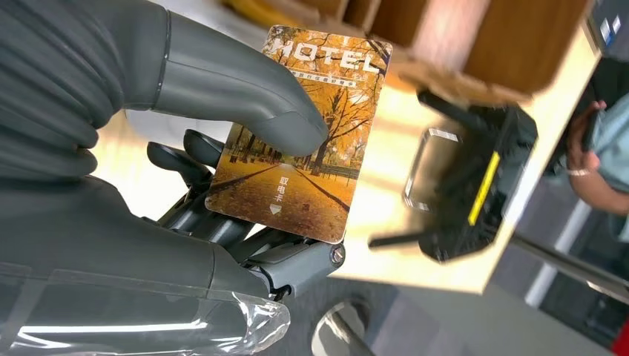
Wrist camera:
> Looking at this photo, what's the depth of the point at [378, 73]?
5.7 inches
